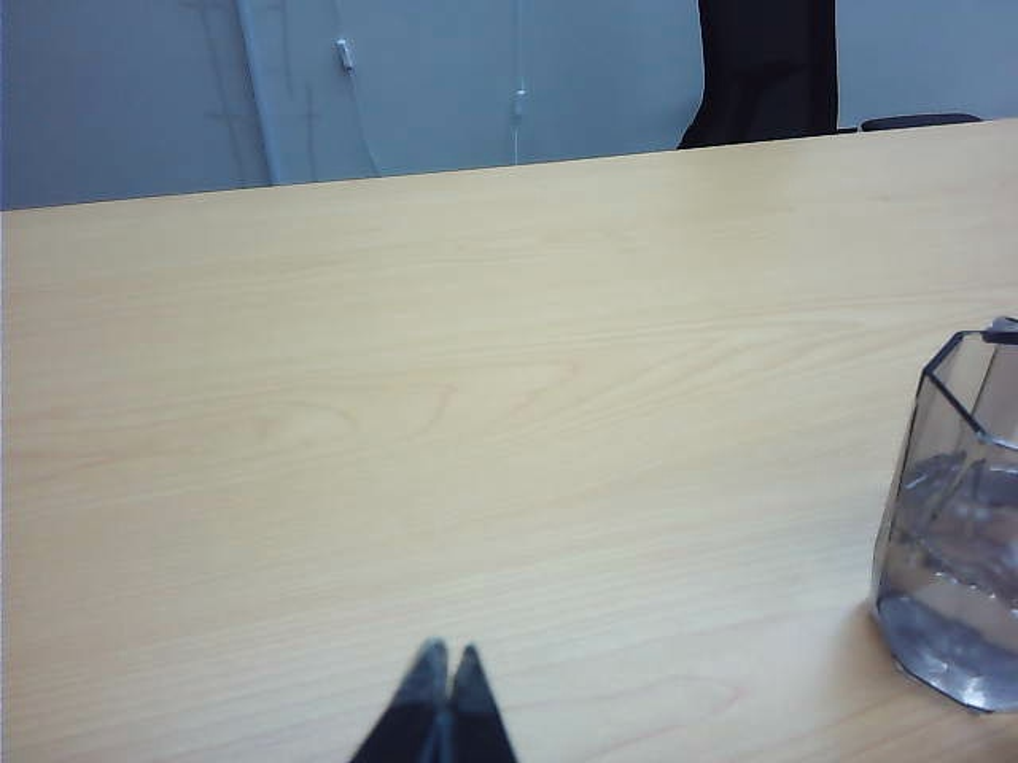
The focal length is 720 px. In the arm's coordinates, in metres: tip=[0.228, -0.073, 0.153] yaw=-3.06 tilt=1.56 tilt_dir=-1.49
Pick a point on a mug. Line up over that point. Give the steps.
Mug: pixel (955, 557)
Going straight down, the gripper lands: below the image
Gap right in the image ~ 0.133 m
Gap up in the image ~ 0.098 m
Image right, in the arm's axes = (cos(yaw), sin(yaw)) = (cos(-3.06), sin(-3.06)) = (-0.997, -0.082)
Image up, in the arm's axes = (-sin(yaw), cos(yaw)) = (0.082, -0.997)
Move = gap right * image right + gap up * image up = 0.133 * (-0.997, -0.082) + 0.098 * (0.082, -0.997) = (-0.125, -0.109) m
Goal = tip + move = (0.228, -0.073) + (-0.125, -0.109) = (0.103, -0.182) m
Length of the move = sqrt((-0.125)**2 + (-0.109)**2) = 0.166 m
Lined up before moving (within 0.02 m)? 0.166 >= 0.02, so no
